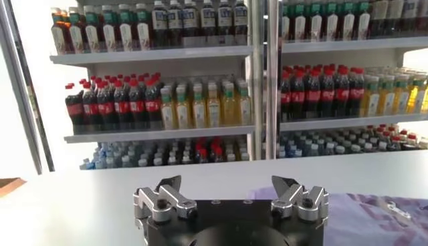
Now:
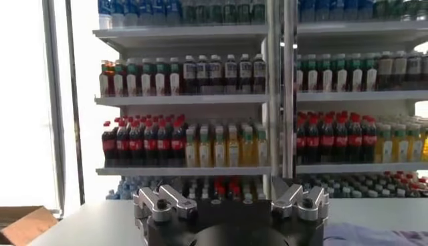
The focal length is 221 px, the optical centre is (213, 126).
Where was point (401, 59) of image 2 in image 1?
[398, 0]
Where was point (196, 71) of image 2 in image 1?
[168, 19]
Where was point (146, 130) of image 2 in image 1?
[116, 92]
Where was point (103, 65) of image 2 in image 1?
[54, 15]
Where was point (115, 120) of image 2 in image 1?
[80, 82]
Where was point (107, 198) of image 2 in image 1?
[81, 168]
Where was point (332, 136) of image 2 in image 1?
[318, 91]
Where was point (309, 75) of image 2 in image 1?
[296, 22]
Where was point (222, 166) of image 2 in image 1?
[203, 127]
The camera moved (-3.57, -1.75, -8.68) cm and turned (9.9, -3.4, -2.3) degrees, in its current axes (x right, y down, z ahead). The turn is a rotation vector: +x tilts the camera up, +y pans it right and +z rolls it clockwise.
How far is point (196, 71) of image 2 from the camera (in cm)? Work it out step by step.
Same point in image 1: (168, 19)
Lens distortion: small
Corrected for the turn = (168, 19) rotated by (-9.9, 3.4, 2.3) degrees = (187, 62)
Disparity in x = 187 - 196 = -9 px, too small to triangulate
Estimated depth ~ 112.2 cm
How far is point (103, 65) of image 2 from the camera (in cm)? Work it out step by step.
Same point in image 1: (54, 15)
Lens distortion: small
Corrected for the turn = (54, 15) rotated by (-9.9, 3.4, 2.3) degrees = (86, 57)
Disparity in x = 86 - 103 = -17 px
Pixels from centre = 86 - 213 = -127 px
Depth = (focal length * move right - pixels from centre * move ahead) / disparity = (221 * (-3.57) - (-127) * (-8.68)) / (-17) = (-788.97 - 1102.36) / (-17) = -1891.33 / (-17) = 111.3 cm
